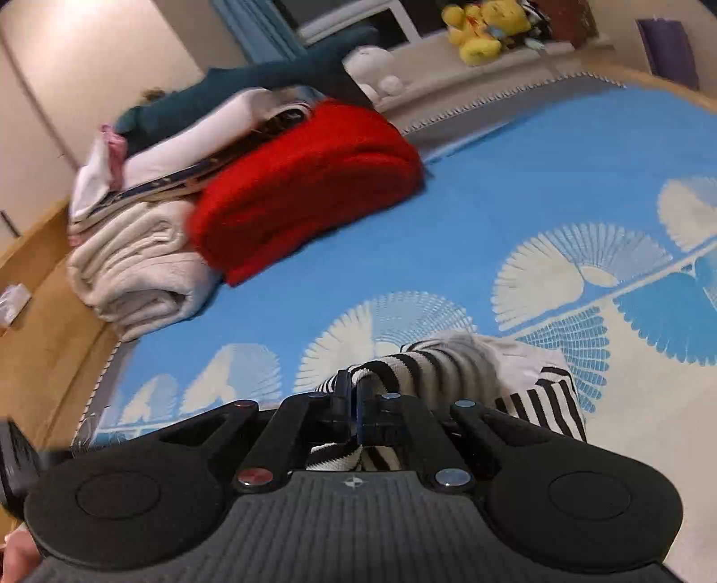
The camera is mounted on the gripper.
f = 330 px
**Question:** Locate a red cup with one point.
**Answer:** I don't see any red cup in this image.

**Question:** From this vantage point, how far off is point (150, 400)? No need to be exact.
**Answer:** 27 inches

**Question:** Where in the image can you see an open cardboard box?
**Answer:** I can't tell, because I don't see any open cardboard box.

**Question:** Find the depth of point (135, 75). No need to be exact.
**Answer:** 35 inches

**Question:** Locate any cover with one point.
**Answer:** (493, 189)

